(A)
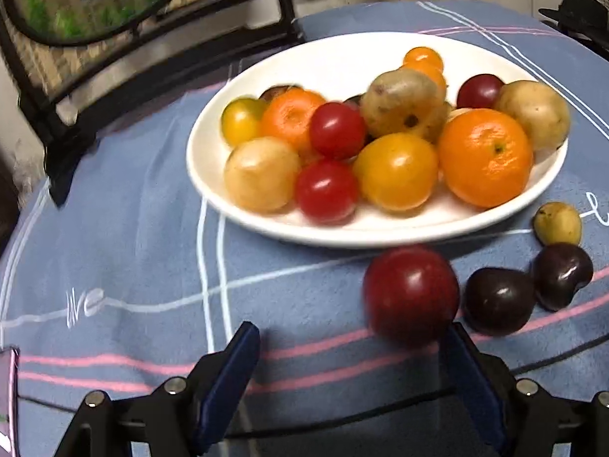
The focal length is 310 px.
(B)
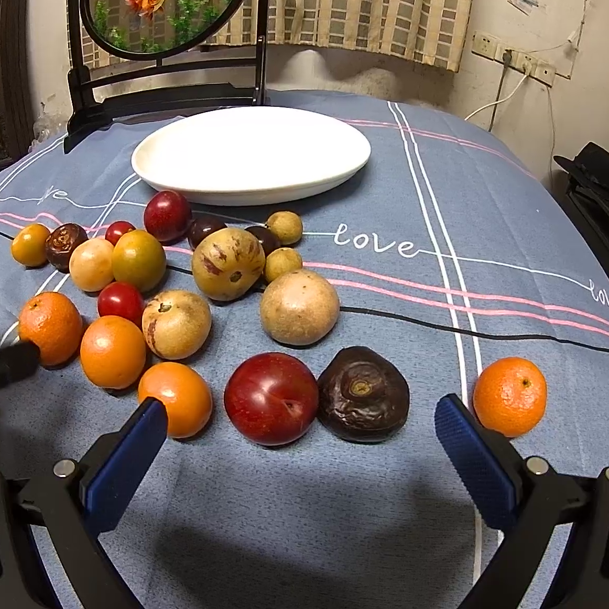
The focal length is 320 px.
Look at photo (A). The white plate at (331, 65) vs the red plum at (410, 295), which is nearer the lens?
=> red plum
